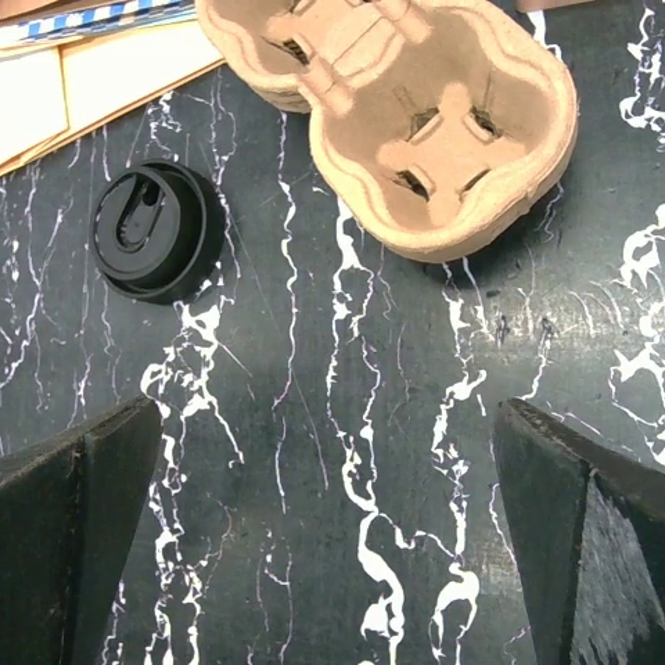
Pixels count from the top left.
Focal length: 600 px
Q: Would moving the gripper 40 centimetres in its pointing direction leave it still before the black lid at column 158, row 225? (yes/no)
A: No.
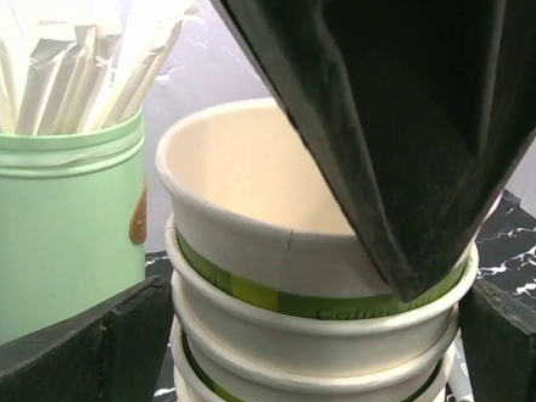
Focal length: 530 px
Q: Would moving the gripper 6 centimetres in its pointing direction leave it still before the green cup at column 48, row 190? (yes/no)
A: Yes.
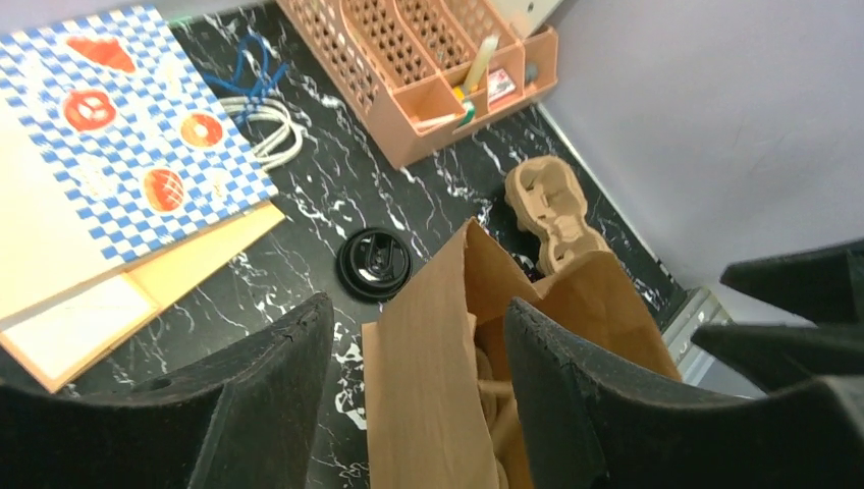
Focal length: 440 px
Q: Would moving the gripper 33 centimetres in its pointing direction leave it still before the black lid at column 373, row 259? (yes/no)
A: No.
